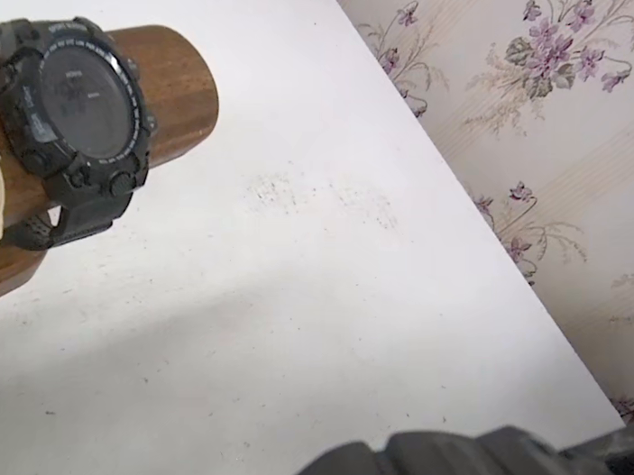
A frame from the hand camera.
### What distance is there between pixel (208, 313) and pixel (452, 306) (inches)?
about 9.4 inches

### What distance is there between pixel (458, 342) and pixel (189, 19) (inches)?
about 11.7 inches

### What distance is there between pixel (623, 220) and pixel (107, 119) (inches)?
about 22.5 inches

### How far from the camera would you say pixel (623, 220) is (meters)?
about 0.646 meters

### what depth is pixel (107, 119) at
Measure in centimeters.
about 19.2 centimeters

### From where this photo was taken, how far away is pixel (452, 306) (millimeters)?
about 492 millimeters

